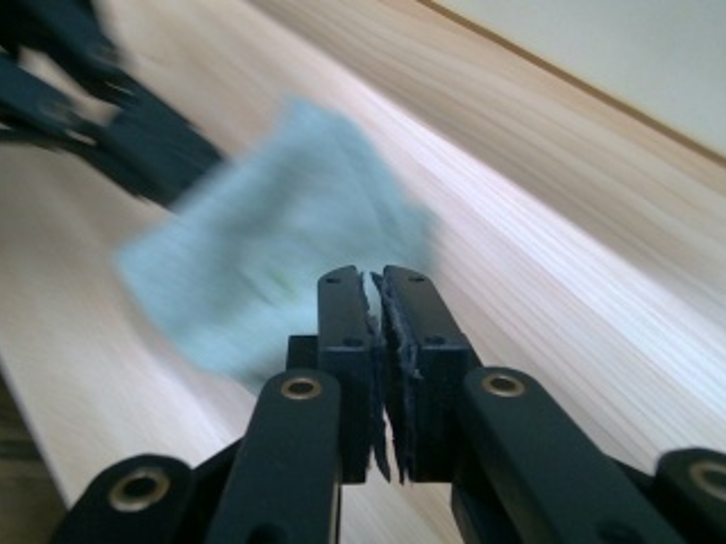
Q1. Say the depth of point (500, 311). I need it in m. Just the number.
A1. 0.151

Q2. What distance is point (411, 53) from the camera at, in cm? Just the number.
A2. 19.6

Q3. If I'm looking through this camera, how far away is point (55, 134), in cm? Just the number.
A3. 11.8

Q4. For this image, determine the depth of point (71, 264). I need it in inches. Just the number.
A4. 7.3

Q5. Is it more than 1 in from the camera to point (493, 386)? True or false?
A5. true

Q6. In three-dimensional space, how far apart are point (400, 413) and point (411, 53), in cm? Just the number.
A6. 16.7

